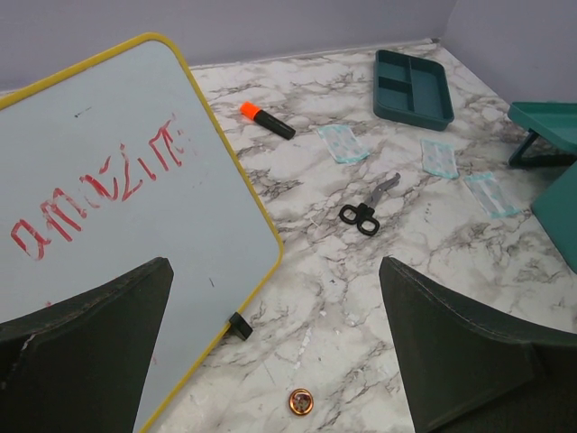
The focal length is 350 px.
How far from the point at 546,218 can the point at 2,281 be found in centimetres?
69.6

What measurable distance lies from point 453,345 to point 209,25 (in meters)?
0.72

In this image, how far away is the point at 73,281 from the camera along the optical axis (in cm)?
26.7

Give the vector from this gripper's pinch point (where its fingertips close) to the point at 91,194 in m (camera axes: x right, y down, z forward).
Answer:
(-0.149, -0.039, 0.124)

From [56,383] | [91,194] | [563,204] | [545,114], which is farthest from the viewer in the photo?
[545,114]

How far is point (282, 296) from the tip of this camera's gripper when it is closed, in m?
0.30

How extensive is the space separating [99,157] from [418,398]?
0.902ft

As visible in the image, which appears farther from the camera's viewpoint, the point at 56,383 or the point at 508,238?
the point at 508,238

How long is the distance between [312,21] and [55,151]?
64.2 cm

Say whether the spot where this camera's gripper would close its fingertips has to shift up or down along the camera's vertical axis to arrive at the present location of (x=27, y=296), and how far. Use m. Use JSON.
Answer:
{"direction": "down", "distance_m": 0.034}

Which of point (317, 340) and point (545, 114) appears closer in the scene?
point (317, 340)

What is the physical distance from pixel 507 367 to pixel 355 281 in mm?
411

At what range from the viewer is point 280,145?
59.4 cm

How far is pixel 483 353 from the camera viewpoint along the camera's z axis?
70mm

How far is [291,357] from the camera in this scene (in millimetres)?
399

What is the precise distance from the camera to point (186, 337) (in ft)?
1.13

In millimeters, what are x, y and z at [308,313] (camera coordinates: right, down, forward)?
(21, 113, 433)

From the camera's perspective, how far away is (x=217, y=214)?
0.36 m

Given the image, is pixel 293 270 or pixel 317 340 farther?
pixel 293 270

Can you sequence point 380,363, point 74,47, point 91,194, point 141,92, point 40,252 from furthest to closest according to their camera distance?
point 74,47, point 380,363, point 141,92, point 91,194, point 40,252

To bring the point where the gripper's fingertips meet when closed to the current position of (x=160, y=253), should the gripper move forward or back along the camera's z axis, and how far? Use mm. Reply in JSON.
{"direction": "forward", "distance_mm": 170}

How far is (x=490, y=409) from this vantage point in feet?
0.23

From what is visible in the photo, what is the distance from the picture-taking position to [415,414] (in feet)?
0.36

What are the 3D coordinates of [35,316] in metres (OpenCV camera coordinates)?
(-0.064, 0.024, 0.087)

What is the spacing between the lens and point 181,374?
0.34m

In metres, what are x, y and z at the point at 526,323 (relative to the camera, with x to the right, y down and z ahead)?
(0.054, 0.023, 0.080)

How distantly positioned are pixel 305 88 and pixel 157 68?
0.44 meters
